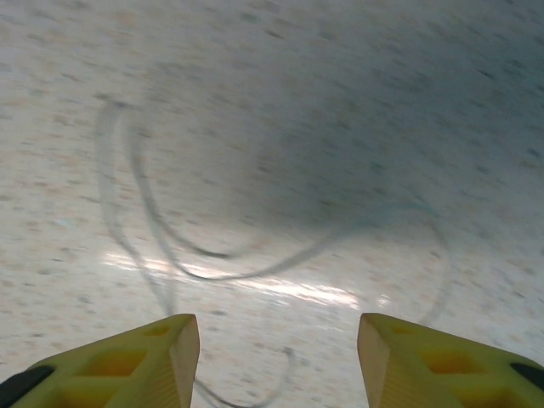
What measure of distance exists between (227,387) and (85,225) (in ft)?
0.344

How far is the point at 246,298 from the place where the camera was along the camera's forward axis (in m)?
0.156

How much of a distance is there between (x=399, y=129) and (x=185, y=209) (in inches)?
3.87

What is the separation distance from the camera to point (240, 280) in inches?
6.08

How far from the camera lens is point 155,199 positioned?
0.150 m

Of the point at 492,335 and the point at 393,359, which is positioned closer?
the point at 393,359

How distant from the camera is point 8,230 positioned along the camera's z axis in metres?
0.159

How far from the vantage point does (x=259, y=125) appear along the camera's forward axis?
14.1 cm

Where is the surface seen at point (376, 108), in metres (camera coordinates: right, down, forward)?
(0.042, -0.041, 0.136)

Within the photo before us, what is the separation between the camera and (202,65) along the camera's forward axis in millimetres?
138

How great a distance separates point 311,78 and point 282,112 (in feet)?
0.058

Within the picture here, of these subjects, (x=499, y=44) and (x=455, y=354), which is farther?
(x=499, y=44)

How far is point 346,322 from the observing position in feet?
0.506

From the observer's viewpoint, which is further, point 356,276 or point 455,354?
point 356,276

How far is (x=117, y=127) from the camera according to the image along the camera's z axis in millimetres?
145

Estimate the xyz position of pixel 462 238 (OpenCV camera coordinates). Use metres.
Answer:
(0.082, 0.013, 0.143)

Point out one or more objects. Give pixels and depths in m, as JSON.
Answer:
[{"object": "soft bright glare", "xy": [318, 293], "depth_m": 0.153}]

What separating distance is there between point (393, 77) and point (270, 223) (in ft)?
0.257
